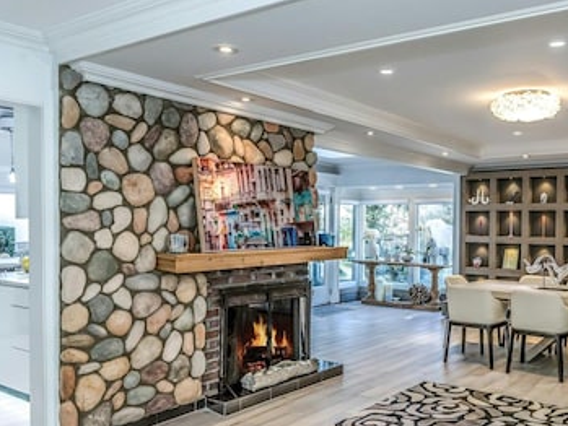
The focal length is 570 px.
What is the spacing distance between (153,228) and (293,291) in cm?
155

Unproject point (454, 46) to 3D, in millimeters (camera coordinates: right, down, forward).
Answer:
(1047, -1020, 3399)

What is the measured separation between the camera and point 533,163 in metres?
7.69

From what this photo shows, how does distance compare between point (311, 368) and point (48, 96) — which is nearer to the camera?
point (48, 96)

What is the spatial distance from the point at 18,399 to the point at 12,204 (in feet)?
12.6

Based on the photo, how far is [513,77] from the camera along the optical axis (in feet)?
13.0

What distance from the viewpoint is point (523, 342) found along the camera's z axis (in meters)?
5.66

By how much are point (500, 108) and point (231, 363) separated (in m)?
2.99

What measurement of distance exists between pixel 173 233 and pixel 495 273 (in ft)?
18.8

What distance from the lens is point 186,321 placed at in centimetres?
443

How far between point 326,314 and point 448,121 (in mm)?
4450

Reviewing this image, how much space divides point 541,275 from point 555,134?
5.93 feet

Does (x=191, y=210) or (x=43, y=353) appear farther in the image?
(x=191, y=210)

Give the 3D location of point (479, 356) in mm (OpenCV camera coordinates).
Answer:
(2130, 1577, 5897)

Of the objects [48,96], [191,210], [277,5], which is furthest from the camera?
[191,210]

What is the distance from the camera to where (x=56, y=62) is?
3.73 metres

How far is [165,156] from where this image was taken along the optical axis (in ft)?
14.1

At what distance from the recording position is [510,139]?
22.0 feet

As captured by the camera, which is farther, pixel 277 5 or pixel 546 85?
pixel 546 85

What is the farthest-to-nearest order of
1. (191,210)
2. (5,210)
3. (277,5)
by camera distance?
(5,210) > (191,210) > (277,5)

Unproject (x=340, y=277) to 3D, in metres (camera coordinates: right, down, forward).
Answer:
(1.09, 1.22, 10.61)

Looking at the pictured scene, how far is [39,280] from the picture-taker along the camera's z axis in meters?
3.76

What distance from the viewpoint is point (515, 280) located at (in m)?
8.08
